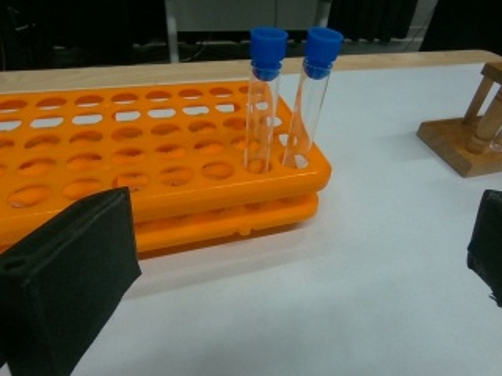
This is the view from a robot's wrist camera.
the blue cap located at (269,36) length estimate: 2.3 cm
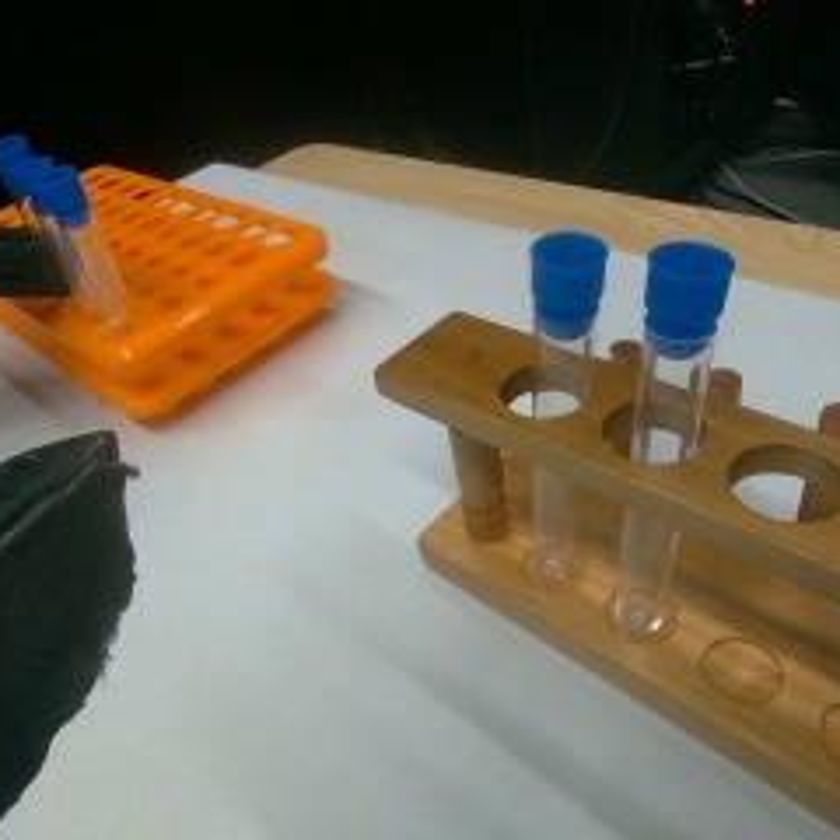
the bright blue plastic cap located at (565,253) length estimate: 2.2 cm
